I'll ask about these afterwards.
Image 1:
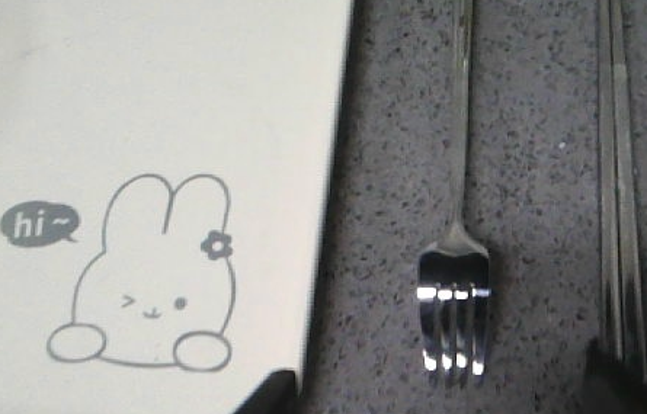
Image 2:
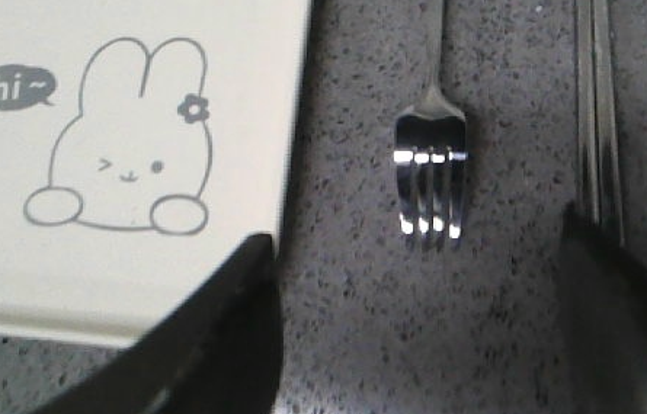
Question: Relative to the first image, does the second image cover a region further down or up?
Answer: down

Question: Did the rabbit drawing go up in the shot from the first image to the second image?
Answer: yes

